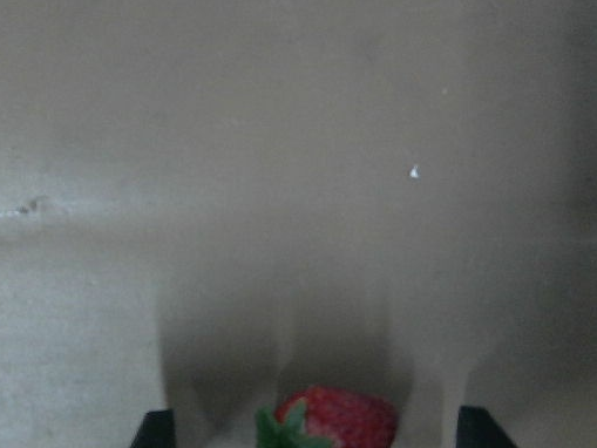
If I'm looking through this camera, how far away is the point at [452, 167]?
Roughly 0.146 m from the viewpoint.
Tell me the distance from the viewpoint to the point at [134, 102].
Looks like 0.139 m.
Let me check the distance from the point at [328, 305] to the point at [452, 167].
That's roughly 0.050 m.
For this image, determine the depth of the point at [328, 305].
About 0.148 m from the camera.
